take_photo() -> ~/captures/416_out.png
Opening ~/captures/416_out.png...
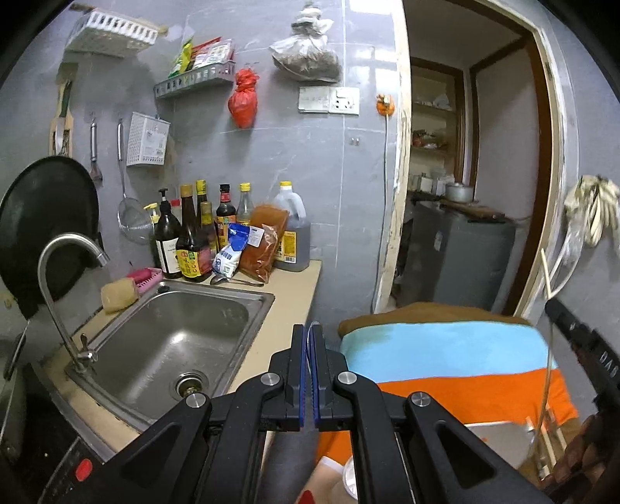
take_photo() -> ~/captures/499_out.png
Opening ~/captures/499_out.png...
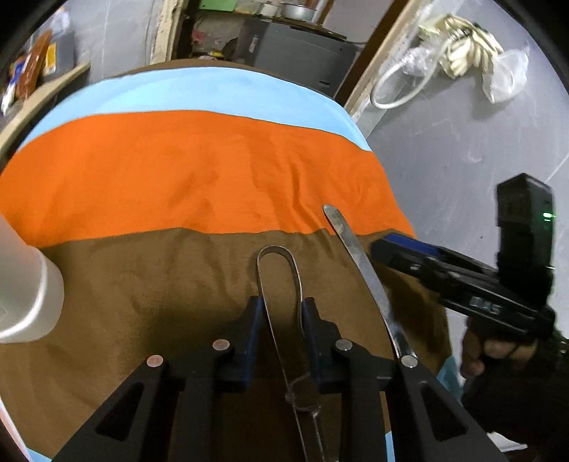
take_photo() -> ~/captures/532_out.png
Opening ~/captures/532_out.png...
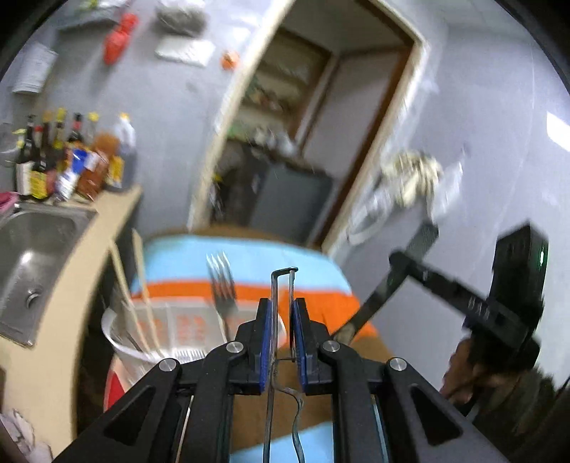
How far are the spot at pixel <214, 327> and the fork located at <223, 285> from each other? 7 centimeters
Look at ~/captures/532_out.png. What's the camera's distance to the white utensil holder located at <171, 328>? 22 centimeters
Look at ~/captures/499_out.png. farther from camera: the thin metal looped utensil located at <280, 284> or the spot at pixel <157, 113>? The spot at pixel <157, 113>
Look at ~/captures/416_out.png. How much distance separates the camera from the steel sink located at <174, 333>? 59 centimeters
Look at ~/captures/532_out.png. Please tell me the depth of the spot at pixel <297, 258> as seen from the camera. 61 centimeters
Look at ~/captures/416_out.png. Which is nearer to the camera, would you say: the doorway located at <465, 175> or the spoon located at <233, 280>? The spoon
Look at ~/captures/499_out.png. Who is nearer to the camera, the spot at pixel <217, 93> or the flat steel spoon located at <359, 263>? The flat steel spoon located at <359, 263>
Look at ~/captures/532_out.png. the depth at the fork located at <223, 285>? 22 centimeters
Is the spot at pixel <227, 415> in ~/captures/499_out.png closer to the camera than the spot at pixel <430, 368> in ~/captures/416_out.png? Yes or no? Yes
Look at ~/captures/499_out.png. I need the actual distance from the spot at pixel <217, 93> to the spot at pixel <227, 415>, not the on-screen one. 31 centimeters
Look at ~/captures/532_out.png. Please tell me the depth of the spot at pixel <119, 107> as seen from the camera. 45 centimeters
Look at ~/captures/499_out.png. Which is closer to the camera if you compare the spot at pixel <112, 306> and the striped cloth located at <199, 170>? The spot at pixel <112, 306>
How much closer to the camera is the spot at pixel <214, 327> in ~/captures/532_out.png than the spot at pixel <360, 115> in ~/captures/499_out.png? 47 centimeters
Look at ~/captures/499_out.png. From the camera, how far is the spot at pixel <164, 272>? 11 centimeters
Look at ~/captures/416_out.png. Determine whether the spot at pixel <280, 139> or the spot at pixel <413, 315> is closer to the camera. The spot at pixel <413, 315>
